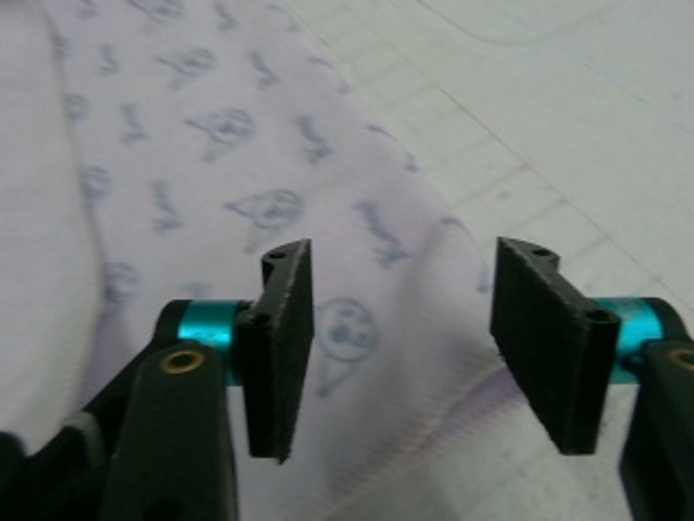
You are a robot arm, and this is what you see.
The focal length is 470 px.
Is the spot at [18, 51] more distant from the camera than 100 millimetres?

Yes.

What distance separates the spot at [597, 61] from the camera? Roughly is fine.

~20 centimetres.

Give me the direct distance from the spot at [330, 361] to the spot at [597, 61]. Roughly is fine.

~17 centimetres.

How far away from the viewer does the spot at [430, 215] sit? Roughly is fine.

~17 centimetres.

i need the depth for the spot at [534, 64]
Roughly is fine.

~21 centimetres.

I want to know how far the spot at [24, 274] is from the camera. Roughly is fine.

~17 centimetres.

